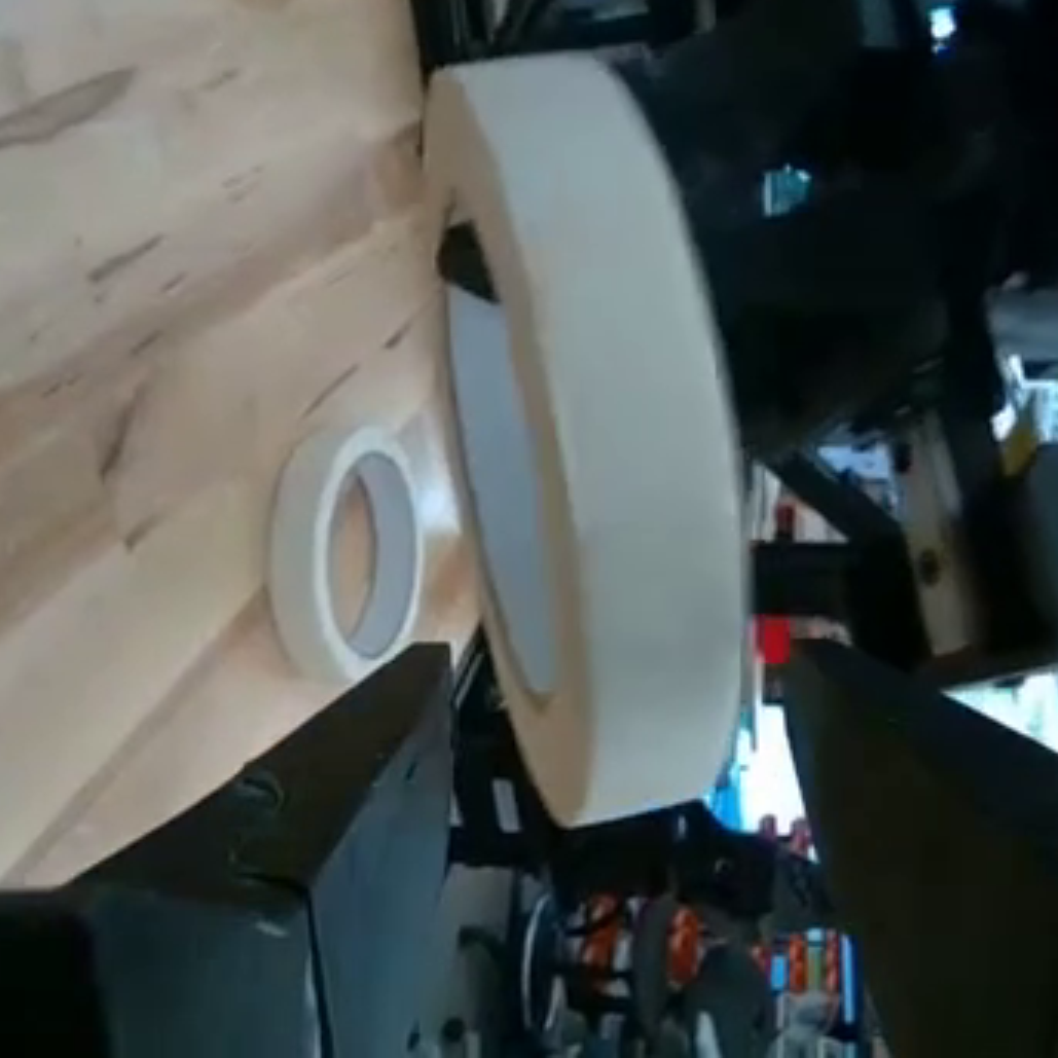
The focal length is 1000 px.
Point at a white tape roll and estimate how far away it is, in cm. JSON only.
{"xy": [596, 436], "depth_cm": 10.3}
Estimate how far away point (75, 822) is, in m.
0.259
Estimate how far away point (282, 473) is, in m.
0.358
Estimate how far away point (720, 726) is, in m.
0.118
